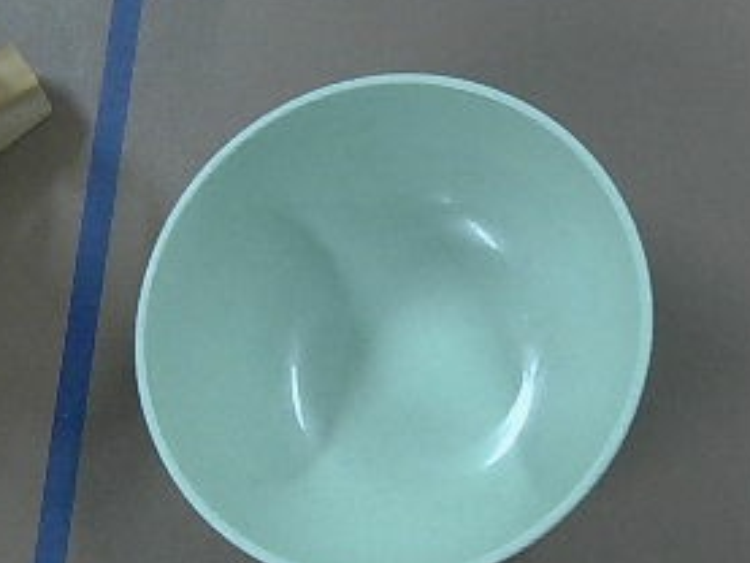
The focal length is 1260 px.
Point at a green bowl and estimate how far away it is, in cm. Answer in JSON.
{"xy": [399, 309], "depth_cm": 37.0}
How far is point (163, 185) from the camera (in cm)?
39.7
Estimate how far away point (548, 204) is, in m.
0.339
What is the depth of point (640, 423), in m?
0.362
